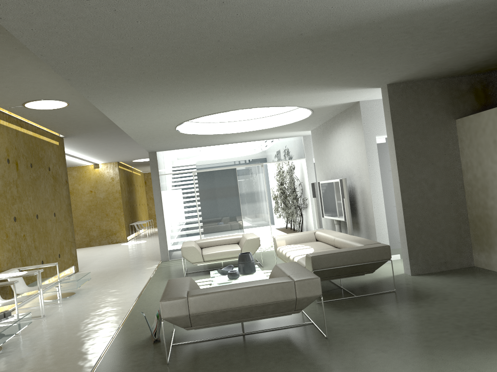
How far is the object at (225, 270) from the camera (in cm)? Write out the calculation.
Edge pixels: (218, 272), (233, 266)
Actual size ≈ 26.0 cm
Size in pixels = √((233 − 218)² + (272 − 266)²) = 16 px
Focal length ≈ 430 px
Distance = focal length × actual size ÷ size in pixels = 430 × 26.0 ÷ 16 = 698.8 cm
